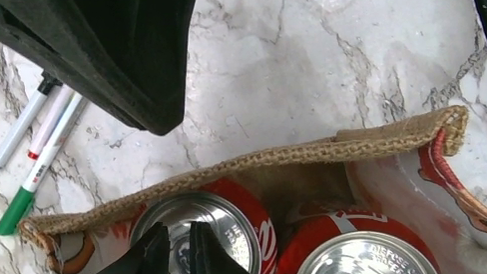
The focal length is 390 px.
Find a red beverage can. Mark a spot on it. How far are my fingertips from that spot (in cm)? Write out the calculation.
Where the fingertips would meet: at (179, 231), depth ~ 14.9 cm
Red beverage can: at (346, 249), depth ~ 14.2 cm
Ahead = object depth - fingertip depth = 14.2 - 14.9 = -0.7 cm
Right of the fingertips ~ 6.1 cm
Down from the fingertips ~ 0.6 cm
Distance = sqrt(ahead**2 + right**2 + down**2) = sqrt((-0.7)**2 + 6.1**2 + 0.6**2) = 6.2 cm
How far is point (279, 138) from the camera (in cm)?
26.1
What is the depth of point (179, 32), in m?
0.100
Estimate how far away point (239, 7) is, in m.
0.266
